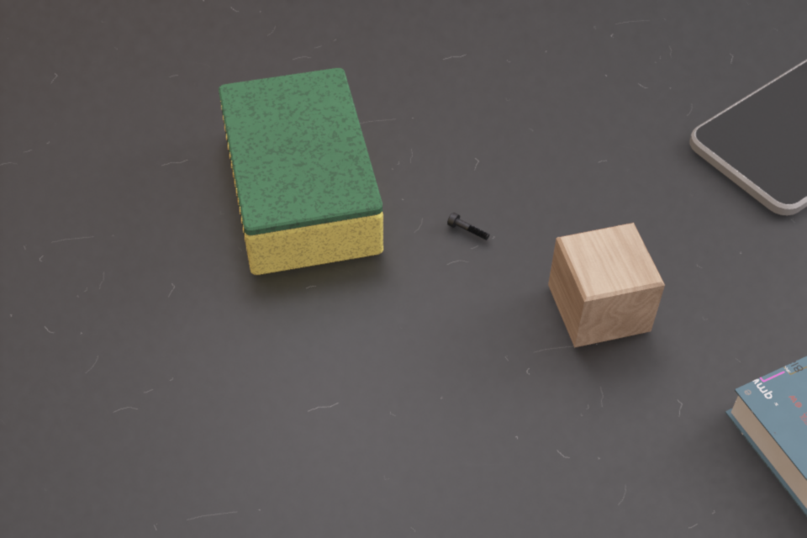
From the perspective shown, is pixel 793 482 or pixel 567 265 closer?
pixel 793 482

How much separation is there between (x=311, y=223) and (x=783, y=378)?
0.234 metres

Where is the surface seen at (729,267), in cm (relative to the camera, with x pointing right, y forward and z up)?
(16.8, 58.9, 0.1)

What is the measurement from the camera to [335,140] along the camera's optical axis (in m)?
0.592

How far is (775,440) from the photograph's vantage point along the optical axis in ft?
1.652

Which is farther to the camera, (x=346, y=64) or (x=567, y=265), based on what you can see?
(x=346, y=64)

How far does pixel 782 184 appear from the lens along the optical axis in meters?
0.615

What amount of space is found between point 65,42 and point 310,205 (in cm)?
23.3

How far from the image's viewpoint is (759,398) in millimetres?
517

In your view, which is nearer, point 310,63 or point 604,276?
point 604,276

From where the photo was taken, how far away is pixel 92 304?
0.572 meters

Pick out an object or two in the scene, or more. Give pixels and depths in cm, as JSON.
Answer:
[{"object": "bolt", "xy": [466, 226], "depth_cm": 59.9}, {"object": "cube", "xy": [604, 284], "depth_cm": 53.2}]

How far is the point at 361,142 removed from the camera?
1.940 ft

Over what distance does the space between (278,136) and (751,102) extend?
272 mm

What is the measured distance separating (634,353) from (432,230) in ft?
0.407

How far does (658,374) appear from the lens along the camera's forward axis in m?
0.548

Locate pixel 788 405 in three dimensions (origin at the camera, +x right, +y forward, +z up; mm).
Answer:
(173, 514, -61)

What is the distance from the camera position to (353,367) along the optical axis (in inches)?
21.63
